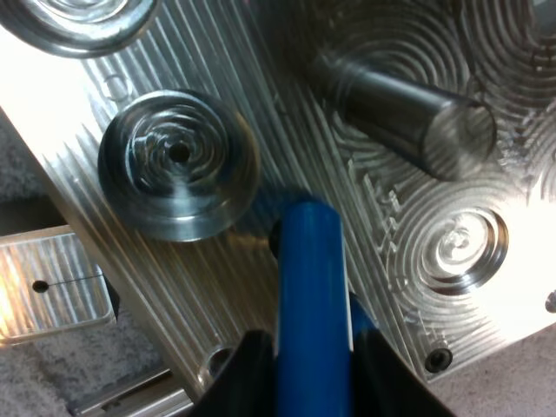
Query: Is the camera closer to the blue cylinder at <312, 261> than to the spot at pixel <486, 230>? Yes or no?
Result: Yes
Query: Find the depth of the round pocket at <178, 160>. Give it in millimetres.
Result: 141 mm
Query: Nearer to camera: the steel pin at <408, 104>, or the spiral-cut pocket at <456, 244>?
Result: The steel pin
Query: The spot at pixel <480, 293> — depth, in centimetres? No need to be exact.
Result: 18 cm
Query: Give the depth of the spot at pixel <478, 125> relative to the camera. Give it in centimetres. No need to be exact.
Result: 10 cm
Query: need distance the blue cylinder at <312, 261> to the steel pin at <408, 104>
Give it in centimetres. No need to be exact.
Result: 4 cm
